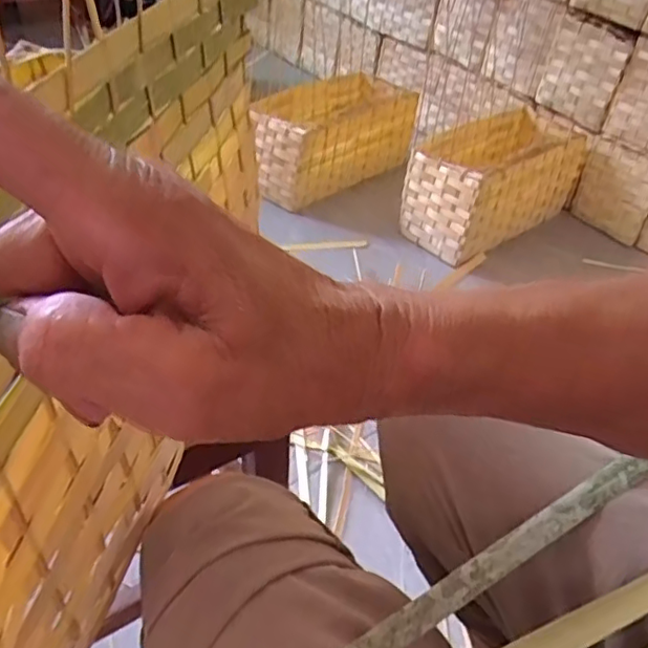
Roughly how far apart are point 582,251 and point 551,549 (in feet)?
4.13

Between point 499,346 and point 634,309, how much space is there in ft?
0.18

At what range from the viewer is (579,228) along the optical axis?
1.51m

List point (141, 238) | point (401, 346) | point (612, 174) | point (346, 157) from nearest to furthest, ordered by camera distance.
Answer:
1. point (141, 238)
2. point (401, 346)
3. point (612, 174)
4. point (346, 157)

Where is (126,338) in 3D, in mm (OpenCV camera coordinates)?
(-47, 3, 146)

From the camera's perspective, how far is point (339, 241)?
143.0 cm

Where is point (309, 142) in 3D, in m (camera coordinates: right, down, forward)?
(-0.032, -0.416, 1.413)

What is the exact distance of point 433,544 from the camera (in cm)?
42.6

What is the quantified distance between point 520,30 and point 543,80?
0.632 ft

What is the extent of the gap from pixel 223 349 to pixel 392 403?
6.4 centimetres

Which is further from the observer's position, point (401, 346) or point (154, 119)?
point (154, 119)

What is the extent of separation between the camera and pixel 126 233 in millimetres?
145

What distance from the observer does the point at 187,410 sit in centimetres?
14.7

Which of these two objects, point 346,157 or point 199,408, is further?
point 346,157

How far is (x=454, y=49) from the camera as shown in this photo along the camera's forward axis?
1766 millimetres

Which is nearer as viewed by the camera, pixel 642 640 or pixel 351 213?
pixel 642 640

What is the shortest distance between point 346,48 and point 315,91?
526mm

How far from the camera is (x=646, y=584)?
0.32 m

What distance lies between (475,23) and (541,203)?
23.57 inches

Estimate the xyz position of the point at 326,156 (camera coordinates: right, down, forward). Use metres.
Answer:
(0.006, -0.405, 1.498)

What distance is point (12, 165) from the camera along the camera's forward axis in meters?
0.14

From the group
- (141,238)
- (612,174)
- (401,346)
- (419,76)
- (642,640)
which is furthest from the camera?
(419,76)

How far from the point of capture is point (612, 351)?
0.21 m
